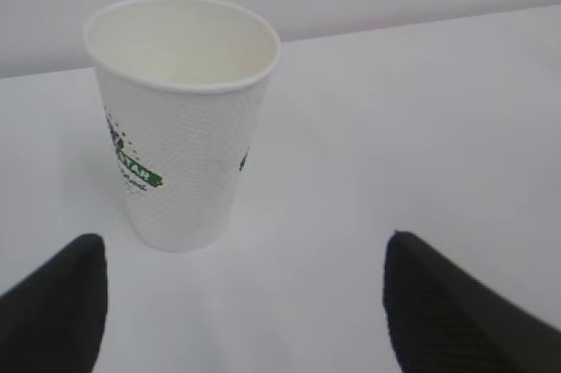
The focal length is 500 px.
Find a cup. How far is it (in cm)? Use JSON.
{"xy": [177, 125], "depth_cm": 20.3}
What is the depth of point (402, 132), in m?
0.370
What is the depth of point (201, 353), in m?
0.227
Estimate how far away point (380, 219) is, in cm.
29.9
